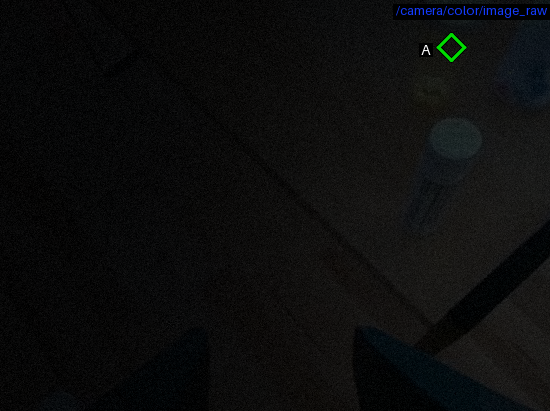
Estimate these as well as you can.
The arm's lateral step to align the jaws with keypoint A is 85 millimeters to the right.
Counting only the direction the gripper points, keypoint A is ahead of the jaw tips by 149 millimeters.
